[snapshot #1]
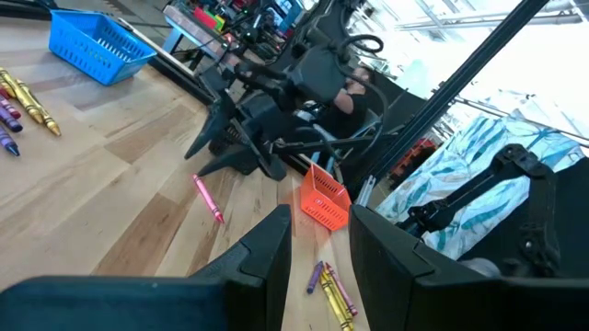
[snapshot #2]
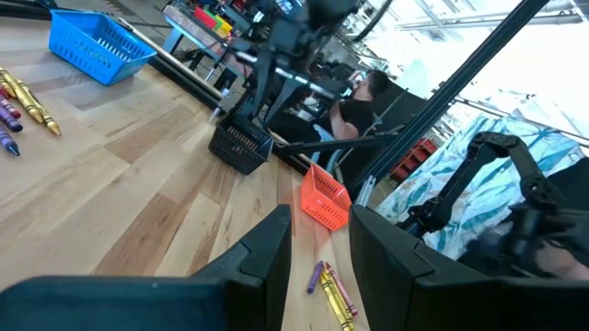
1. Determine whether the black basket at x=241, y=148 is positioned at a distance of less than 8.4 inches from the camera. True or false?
False.
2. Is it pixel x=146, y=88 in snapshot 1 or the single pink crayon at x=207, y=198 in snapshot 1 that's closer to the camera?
The single pink crayon at x=207, y=198 in snapshot 1.
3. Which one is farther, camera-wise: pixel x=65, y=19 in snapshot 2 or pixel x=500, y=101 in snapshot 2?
Pixel x=500, y=101 in snapshot 2.
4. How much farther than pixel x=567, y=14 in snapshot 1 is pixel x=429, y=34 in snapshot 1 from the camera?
About 49.1 inches.
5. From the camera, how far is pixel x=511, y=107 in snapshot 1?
About 122.0 inches.
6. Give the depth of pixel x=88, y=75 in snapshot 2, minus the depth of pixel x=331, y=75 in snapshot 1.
3.3 inches.
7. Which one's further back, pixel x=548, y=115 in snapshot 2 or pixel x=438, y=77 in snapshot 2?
Pixel x=438, y=77 in snapshot 2.
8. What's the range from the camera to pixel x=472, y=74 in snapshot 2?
About 27.0 inches.
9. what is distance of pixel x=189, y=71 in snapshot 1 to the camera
About 30.2 inches.
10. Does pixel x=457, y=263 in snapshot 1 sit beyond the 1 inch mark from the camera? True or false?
True.
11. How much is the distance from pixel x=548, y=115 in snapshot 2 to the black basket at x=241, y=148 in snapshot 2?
About 136.4 inches.
